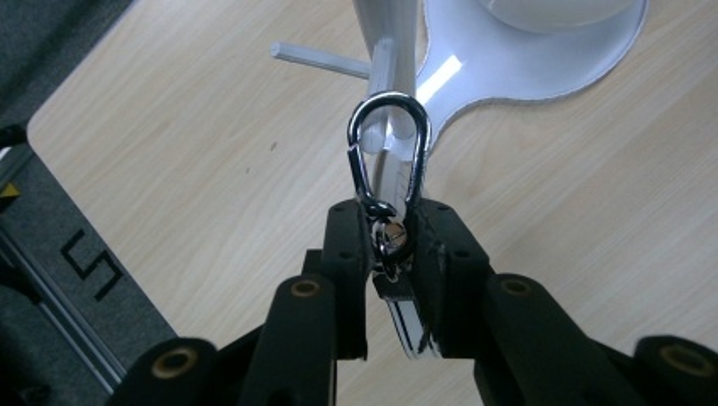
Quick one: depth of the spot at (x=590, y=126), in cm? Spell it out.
thirty centimetres

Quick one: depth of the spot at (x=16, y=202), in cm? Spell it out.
one hundred eight centimetres

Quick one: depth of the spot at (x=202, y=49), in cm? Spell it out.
thirty-five centimetres

